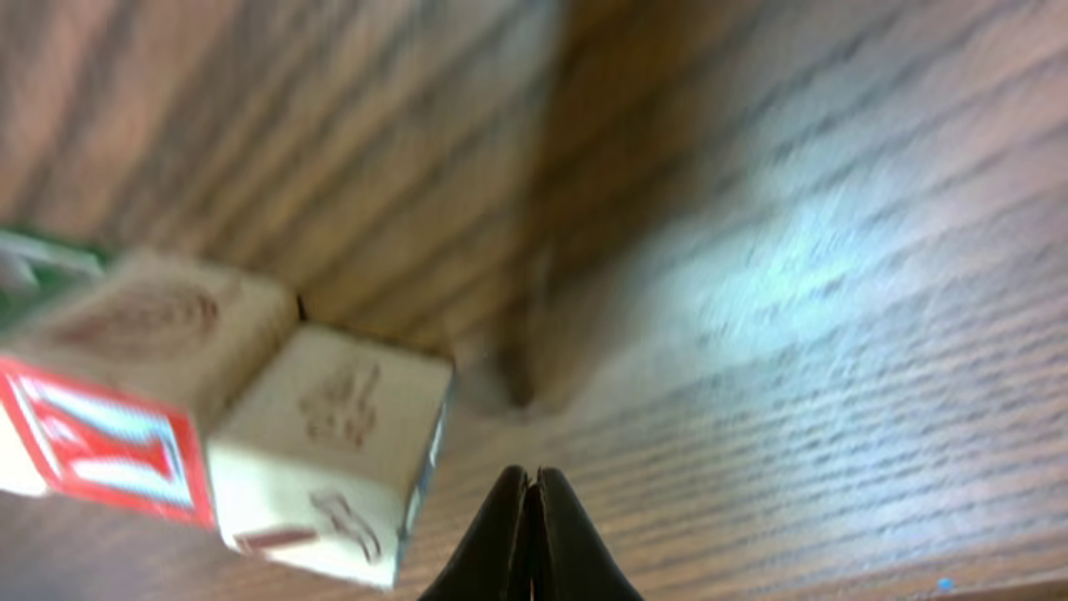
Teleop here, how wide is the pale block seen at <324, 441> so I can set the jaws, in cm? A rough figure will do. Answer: 3 centimetres
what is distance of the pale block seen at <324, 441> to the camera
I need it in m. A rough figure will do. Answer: 0.08 metres
